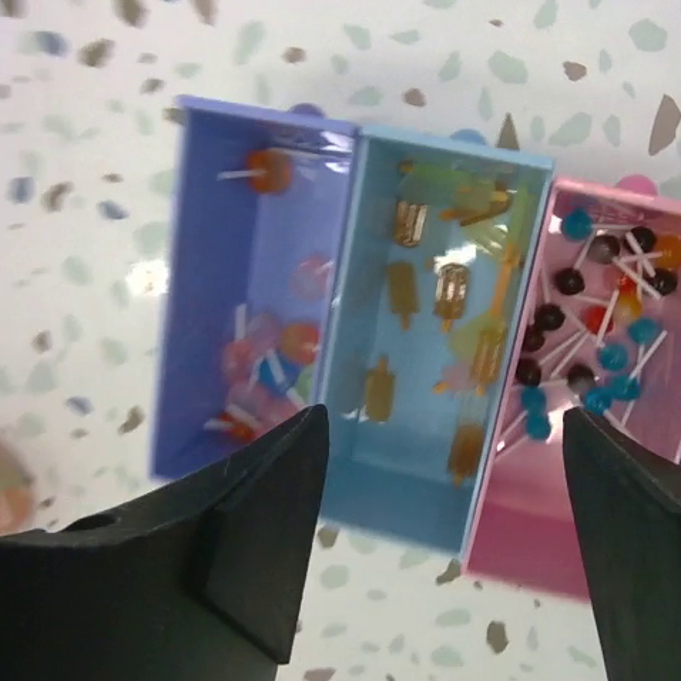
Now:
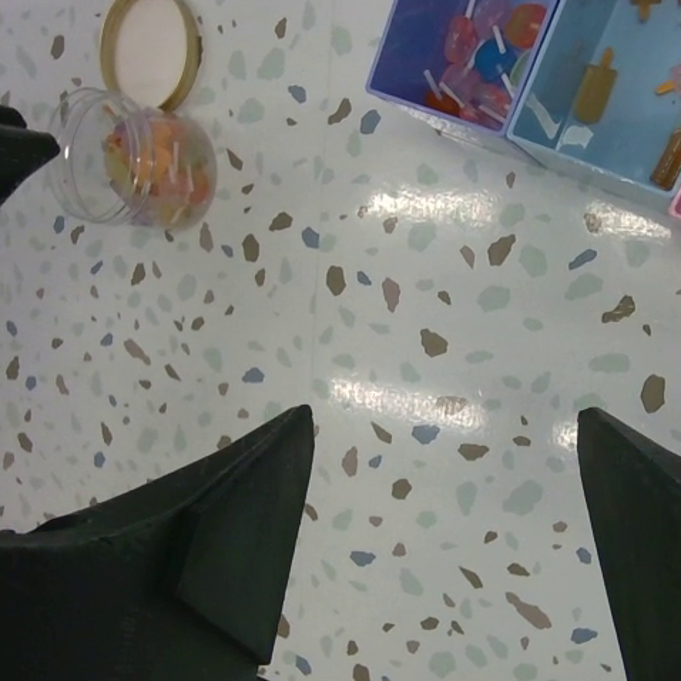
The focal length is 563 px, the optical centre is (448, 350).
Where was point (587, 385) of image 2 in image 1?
[438, 639]
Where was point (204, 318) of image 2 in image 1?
hidden
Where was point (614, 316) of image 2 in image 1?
[447, 579]
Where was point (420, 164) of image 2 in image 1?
hidden
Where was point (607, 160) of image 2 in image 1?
[406, 450]
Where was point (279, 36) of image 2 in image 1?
[44, 349]
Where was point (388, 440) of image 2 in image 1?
out of view
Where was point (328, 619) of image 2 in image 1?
out of view
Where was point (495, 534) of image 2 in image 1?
out of view
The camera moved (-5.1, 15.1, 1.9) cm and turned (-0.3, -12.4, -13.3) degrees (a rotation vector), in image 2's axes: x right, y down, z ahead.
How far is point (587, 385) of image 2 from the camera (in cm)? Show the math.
Match in image 1: (438, 639)
Lens distortion: small
Corrected for the turn = (438, 639) rotated by (0.3, 12.4, 13.3) degrees = (493, 641)
Parallax in y = 641 - 385 = 256 px
Pixels from centre = 641 - 350 = 291 px
Depth = (focal length * move down - pixels from centre * move ahead) / parallax = (563 * 15.1 - 291 * 1.9) / 256 = (8501.3 - 552.9) / 256 = 7948.4 / 256 = 31.0 cm
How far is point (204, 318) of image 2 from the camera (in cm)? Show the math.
Match in image 1: hidden, so can't triangulate
Depth: about 40.5 cm
